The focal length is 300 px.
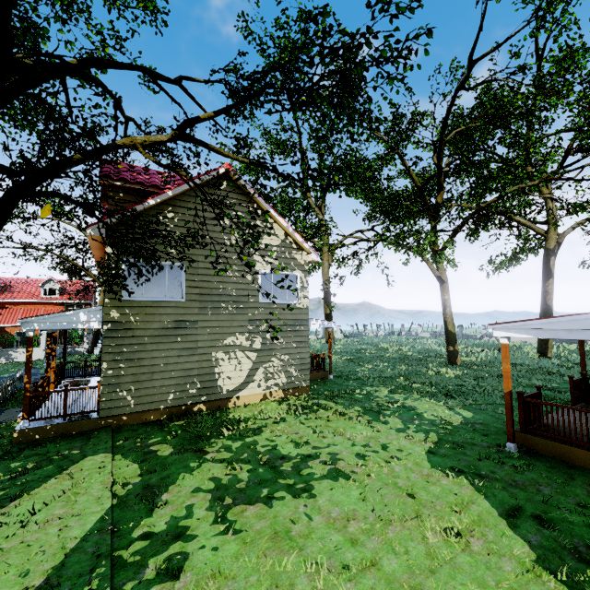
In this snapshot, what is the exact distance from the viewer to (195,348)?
1096cm

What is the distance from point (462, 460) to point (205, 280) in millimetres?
9673

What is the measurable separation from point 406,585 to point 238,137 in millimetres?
11794

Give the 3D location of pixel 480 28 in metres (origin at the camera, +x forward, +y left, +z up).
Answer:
(13.58, -8.55, 12.28)

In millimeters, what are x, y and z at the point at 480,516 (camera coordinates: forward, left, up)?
(5035, -3171, -3784)

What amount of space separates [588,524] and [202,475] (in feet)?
23.0

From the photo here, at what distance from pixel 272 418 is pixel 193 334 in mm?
4169

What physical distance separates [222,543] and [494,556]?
396cm

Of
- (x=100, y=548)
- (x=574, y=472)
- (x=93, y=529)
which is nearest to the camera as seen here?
(x=100, y=548)

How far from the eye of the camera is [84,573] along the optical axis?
3945mm

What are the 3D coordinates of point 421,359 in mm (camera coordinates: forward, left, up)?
(22859, -9822, -5036)

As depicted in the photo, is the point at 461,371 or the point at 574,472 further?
the point at 461,371

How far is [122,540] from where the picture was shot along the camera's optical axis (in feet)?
15.0

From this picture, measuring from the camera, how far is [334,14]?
15125 mm

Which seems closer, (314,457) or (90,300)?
(314,457)

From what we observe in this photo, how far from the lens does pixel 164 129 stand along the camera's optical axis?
13.1 meters

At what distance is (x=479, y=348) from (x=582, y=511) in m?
24.5

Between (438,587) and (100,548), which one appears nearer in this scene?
(438,587)

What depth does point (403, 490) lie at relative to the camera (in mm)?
5703

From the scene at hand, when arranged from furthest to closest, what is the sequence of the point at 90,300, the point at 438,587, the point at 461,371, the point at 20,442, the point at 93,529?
the point at 90,300, the point at 461,371, the point at 20,442, the point at 93,529, the point at 438,587

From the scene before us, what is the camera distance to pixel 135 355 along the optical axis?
9922 millimetres

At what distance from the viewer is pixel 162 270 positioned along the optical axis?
10602 millimetres

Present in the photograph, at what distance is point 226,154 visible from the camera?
5332mm
